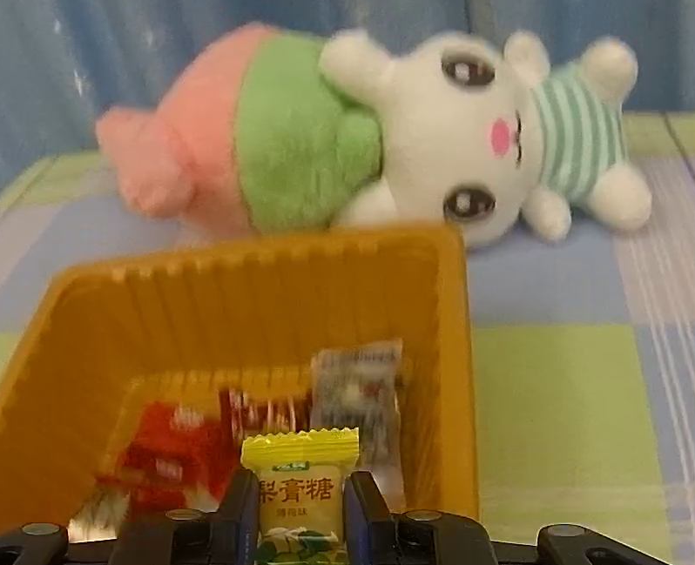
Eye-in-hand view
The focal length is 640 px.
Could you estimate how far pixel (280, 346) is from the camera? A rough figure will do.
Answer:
Around 328 millimetres.
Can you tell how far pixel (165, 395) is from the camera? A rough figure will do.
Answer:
I'd estimate 336 millimetres.
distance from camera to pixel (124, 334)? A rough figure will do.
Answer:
Pixel (124, 334) sits about 336 millimetres away.
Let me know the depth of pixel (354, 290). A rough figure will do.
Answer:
Pixel (354, 290) sits about 308 millimetres away.
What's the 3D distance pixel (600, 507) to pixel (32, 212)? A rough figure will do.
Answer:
Looks like 527 millimetres.
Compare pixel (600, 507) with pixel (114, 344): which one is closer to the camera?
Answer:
pixel (600, 507)
